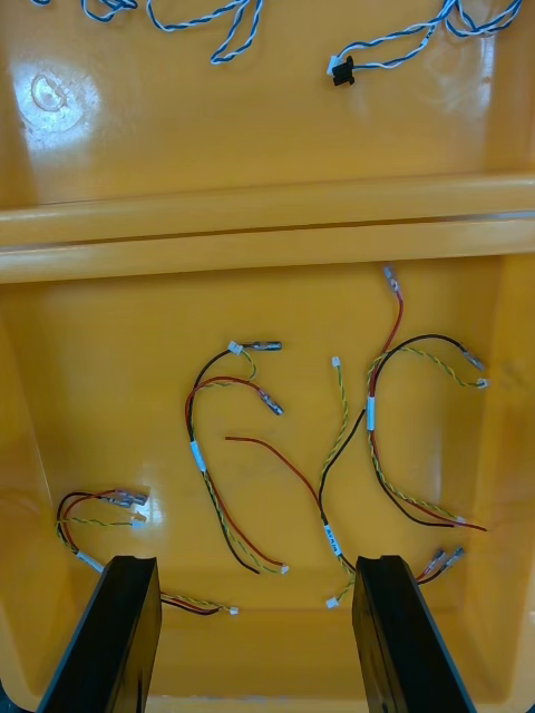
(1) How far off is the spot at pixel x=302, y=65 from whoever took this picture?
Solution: Approximately 222 mm
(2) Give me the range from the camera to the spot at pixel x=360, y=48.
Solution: Approximately 218 mm
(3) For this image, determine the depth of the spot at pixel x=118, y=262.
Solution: Approximately 196 mm
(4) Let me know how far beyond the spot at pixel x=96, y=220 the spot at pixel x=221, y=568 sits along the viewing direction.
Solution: Approximately 136 mm
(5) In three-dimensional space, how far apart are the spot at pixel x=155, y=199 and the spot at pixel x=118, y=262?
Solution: Approximately 32 mm
